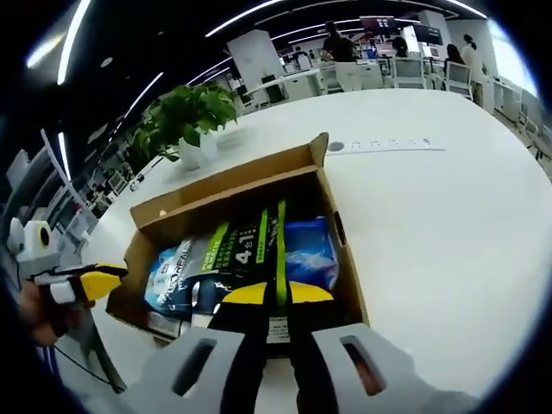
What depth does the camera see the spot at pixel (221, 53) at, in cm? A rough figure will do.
399 cm
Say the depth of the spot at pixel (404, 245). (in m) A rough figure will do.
0.17 m
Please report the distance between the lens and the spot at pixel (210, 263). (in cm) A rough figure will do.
16 cm
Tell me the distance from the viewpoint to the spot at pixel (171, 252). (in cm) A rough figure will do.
24 cm
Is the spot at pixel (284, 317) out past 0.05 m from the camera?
Yes
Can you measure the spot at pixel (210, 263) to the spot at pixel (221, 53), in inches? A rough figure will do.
248 in
